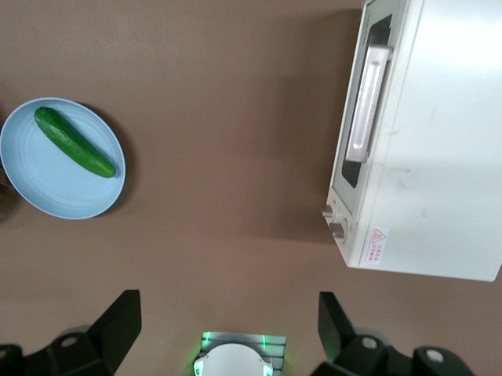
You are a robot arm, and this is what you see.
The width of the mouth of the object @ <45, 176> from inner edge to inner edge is 208 millimeters.
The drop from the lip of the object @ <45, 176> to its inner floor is 19 millimeters.
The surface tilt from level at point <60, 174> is 1°.
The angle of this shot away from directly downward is 19°.
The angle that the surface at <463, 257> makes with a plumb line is 89°.
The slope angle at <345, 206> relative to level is 86°.
